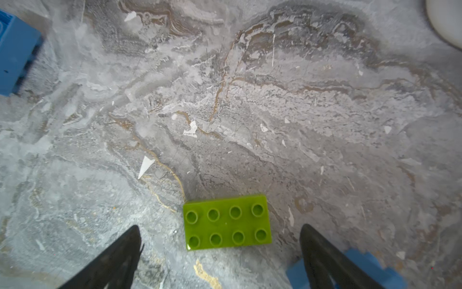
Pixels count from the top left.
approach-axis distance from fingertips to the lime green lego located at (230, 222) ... 2.1 cm.
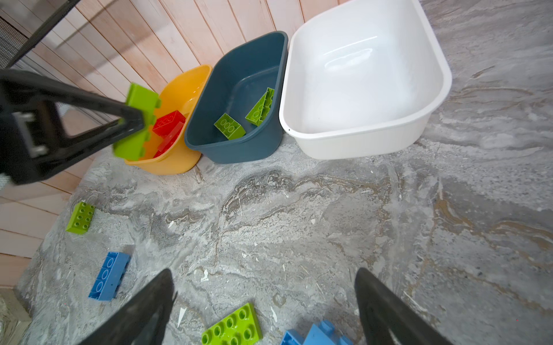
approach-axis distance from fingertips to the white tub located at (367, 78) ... 26.4 cm.
